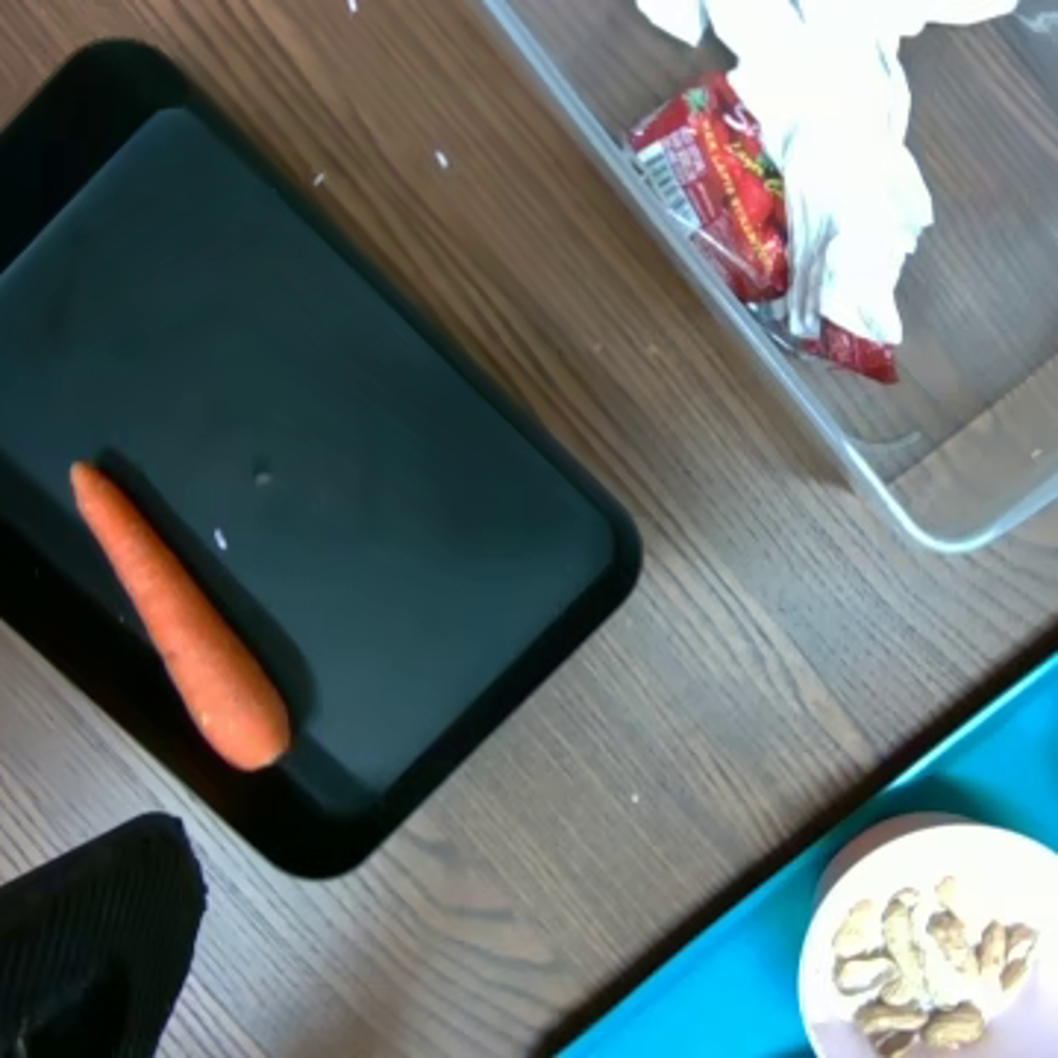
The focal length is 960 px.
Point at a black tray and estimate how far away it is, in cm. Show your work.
Position in the image: (139, 321)
Opposite edges: (35, 646), (390, 286)
Size in pixels = sqrt((390 - 35)^2 + (646 - 286)^2) = 506 px
Physical size ≈ 19.7 cm
Depth = focal length * physical size / size in pixels = 960 * 19.7 / 506 = 37.4 cm
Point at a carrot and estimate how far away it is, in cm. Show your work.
Position in the image: (236, 709)
Opposite edges: (74, 465), (271, 761)
Size in pixels = sqrt((271 - 74)^2 + (761 - 465)^2) = 356 px
Physical size ≈ 13.8 cm
Depth = focal length * physical size / size in pixels = 960 * 13.8 / 356 = 37.2 cm
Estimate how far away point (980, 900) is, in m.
0.390
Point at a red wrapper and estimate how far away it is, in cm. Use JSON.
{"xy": [706, 166], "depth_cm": 34.9}
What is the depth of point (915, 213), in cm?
34.6
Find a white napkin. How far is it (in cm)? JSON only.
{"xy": [818, 77], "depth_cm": 34.7}
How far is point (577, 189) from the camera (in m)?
0.375
